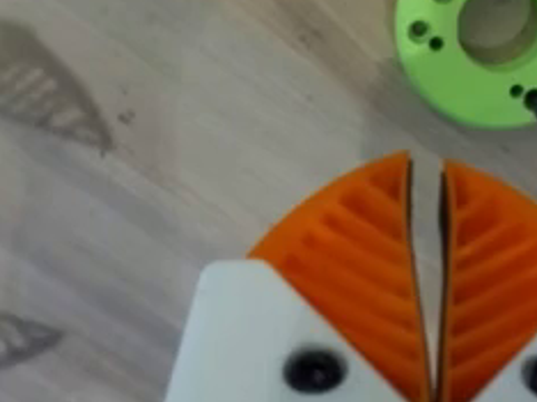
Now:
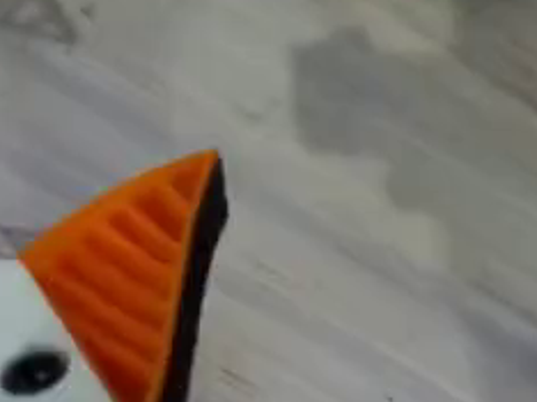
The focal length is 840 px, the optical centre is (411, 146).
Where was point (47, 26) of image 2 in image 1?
[83, 130]
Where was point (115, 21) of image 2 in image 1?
[152, 132]
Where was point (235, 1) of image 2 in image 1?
[273, 121]
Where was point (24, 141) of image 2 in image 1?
[46, 239]
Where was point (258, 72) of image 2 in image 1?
[288, 190]
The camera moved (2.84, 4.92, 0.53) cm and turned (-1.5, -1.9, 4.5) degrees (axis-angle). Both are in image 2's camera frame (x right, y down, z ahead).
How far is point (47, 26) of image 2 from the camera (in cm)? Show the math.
Match in image 1: (83, 130)
Lens distortion: small
Without the rotation = (83, 130) rotated by (1.5, 1.9, -4.5) degrees = (113, 133)
Parallax in y = 133 - 26 = 107 px
Pixels from centre = 133 - 146 = -13 px
Depth = (focal length · move down - pixels from centre · move ahead) / parallax = (840 · 4.92 - (-13) · 0.53) / 107 = (4132.8 - (-6.89)) / 107 = 4139.69 / 107 = 38.7 cm
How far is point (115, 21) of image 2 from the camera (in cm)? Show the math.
Match in image 1: (152, 132)
Lens distortion: small
Without the rotation = (152, 132) rotated by (1.5, 1.9, -4.5) degrees = (181, 129)
Parallax in y = 129 - 21 = 108 px
Pixels from centre = 129 - 146 = -17 px
Depth = (focal length · move down - pixels from centre · move ahead) / parallax = (840 · 4.92 - (-17) · 0.53) / 108 = (4132.8 - (-9.01)) / 108 = 4141.81 / 108 = 38.4 cm
